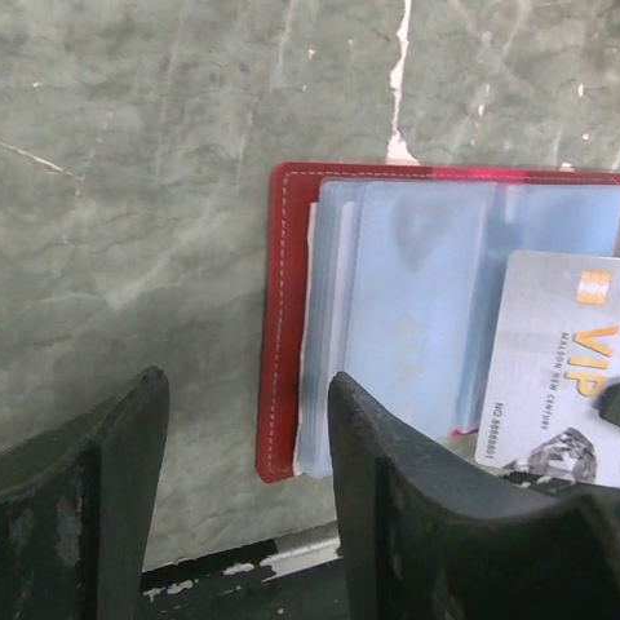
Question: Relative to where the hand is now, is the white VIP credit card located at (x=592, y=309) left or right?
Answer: Right.

